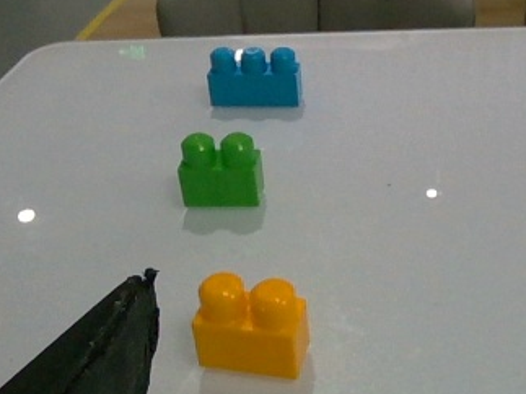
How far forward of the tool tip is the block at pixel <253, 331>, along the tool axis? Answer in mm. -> 193
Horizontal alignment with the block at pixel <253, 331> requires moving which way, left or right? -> left
